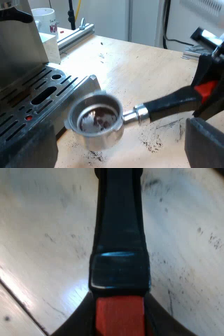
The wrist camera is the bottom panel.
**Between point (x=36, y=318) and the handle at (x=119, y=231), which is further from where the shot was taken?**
point (x=36, y=318)

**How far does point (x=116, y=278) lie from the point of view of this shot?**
8.8 cm

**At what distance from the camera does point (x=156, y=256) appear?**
22.4 cm

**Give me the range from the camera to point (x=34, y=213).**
22.5 cm

